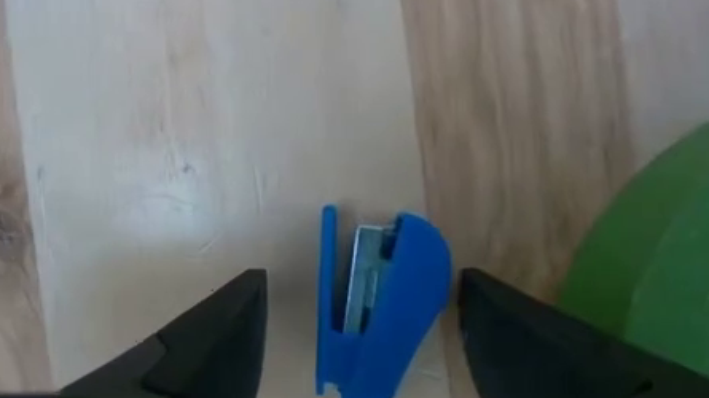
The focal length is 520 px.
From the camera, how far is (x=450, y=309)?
0.373 feet

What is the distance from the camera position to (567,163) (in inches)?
4.52

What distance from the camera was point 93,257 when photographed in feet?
0.36

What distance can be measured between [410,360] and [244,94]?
65 mm

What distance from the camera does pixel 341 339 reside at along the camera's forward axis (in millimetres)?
100

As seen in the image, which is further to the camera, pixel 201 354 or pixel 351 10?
pixel 351 10

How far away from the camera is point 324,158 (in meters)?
0.11

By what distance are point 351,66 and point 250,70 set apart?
22 mm

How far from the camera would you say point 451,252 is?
114 millimetres

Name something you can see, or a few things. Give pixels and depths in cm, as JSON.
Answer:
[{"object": "small blue stapler", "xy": [373, 308], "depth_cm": 10.2}]

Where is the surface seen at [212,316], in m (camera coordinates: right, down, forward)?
(-0.022, 0.018, 0.079)

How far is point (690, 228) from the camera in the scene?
9.8 cm

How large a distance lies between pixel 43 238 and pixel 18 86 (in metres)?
0.03

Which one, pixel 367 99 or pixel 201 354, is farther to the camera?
pixel 367 99

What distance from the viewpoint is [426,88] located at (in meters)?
0.11

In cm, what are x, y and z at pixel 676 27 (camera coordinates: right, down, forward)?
(7.0, -3.7, 11.6)

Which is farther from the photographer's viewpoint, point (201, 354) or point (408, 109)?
point (408, 109)

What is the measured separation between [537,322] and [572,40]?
2.59 inches
